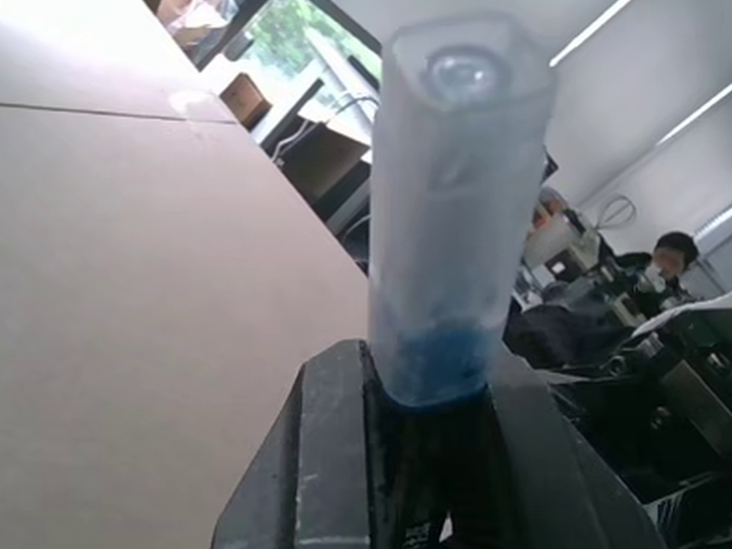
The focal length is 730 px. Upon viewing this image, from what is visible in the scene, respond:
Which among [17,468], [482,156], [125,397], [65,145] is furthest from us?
[65,145]

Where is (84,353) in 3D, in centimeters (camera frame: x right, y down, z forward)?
(-10.8, 3.0, 27.6)

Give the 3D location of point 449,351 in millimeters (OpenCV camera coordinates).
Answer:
(8, 8, 74)

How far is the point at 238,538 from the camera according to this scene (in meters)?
0.063

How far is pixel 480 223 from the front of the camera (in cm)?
6.6

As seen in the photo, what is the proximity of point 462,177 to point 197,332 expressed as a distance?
0.305 meters

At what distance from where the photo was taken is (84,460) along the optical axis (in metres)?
0.241

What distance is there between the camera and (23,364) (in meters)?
0.247

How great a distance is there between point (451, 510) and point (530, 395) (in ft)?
0.051

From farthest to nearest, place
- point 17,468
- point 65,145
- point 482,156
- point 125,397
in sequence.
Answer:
1. point 65,145
2. point 125,397
3. point 17,468
4. point 482,156

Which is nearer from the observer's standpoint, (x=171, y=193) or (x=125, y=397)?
(x=125, y=397)

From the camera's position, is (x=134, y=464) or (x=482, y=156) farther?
(x=134, y=464)

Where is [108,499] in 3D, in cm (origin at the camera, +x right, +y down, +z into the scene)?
(-8.7, 7.6, 23.8)

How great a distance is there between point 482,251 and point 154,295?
11.67 inches

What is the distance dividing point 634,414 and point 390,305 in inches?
4.10

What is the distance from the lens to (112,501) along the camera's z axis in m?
0.238

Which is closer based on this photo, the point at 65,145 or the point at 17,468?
the point at 17,468

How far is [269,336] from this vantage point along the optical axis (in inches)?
16.33

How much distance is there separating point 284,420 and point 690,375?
0.110 metres

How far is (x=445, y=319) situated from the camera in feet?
0.236

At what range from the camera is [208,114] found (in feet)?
1.963

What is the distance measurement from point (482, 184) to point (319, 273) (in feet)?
1.597

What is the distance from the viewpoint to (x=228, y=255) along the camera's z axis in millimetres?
443
